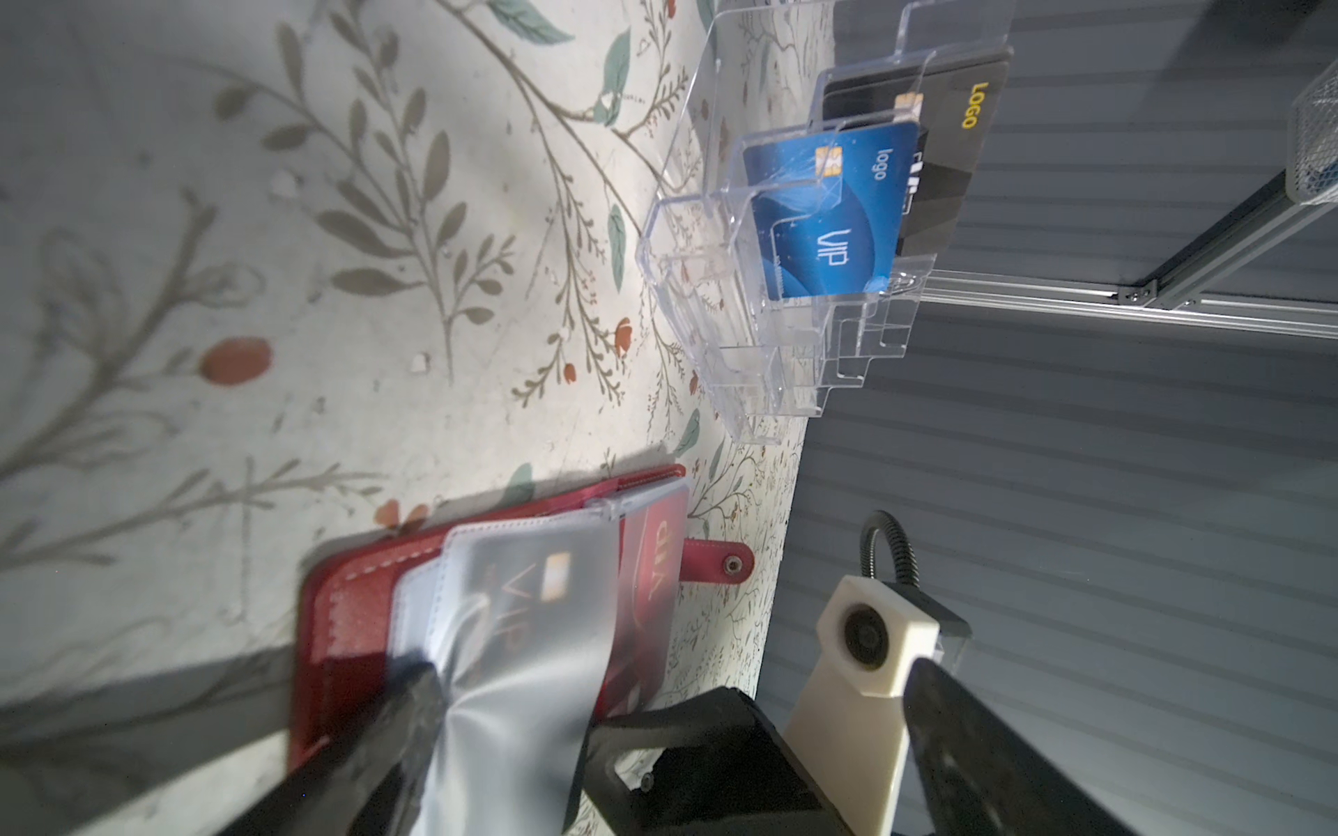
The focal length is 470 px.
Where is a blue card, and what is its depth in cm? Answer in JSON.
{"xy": [829, 221], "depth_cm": 18.1}
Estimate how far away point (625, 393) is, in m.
0.164
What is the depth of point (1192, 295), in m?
0.620
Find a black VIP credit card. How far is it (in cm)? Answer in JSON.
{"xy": [959, 85], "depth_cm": 14.7}
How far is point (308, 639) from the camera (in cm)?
7.4
